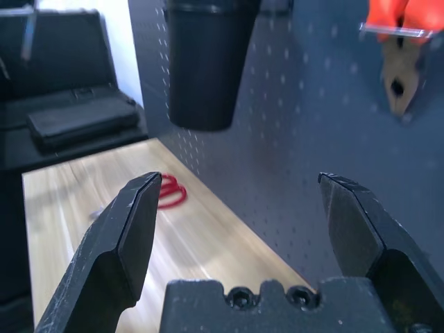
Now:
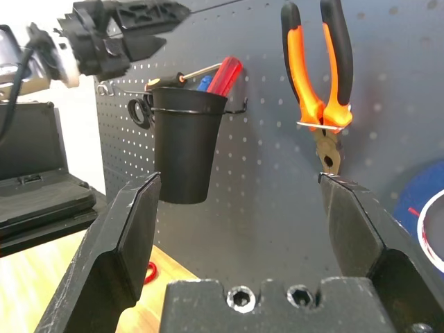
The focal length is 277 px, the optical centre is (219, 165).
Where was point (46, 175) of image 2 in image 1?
[96, 89]
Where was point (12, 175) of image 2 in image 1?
[66, 87]
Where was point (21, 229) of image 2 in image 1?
[74, 140]
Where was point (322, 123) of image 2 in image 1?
[400, 24]
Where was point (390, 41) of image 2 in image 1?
out of view
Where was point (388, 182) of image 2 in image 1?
out of view
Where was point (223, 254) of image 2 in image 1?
[252, 187]
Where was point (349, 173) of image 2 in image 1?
[427, 107]
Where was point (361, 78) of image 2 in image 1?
out of view
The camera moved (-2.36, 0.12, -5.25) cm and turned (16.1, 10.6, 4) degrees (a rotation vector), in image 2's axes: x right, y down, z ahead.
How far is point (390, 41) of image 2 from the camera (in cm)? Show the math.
Same point in image 1: out of view, so can't triangulate
Estimated depth: about 21.5 cm
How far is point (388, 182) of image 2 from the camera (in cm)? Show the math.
Same point in image 1: out of view, so can't triangulate
Estimated depth: about 23.2 cm
